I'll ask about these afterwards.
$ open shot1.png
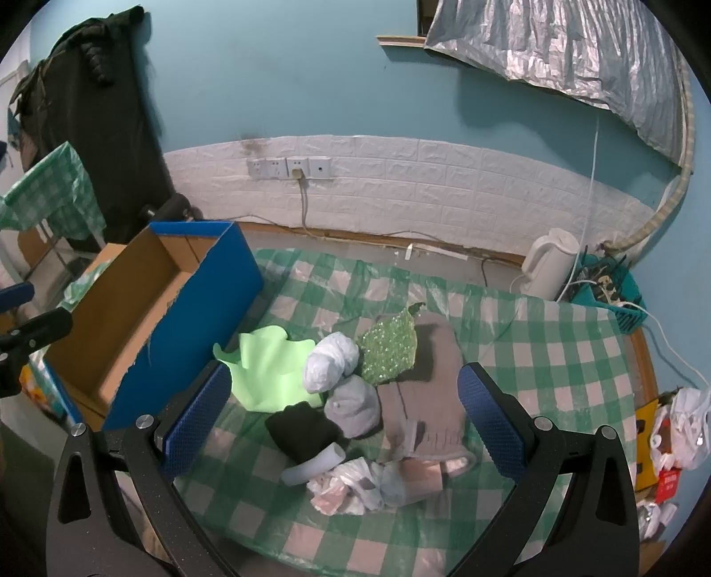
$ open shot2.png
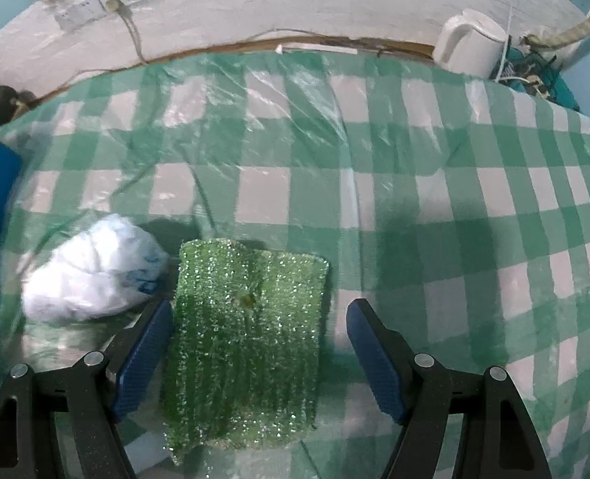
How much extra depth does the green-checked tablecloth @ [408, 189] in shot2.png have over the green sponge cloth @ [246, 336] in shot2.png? Measured from the camera, the green-checked tablecloth @ [408, 189] in shot2.png sits behind the green sponge cloth @ [246, 336] in shot2.png by 3.7 cm.
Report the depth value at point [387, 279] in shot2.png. Looking through the camera, point [387, 279] in shot2.png is about 15.2 cm away.
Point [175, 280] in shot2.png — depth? The range from the camera to point [175, 280] in shot2.png is 14.7 cm.
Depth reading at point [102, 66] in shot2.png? Judging by eye, point [102, 66] in shot2.png is 63.5 cm from the camera.
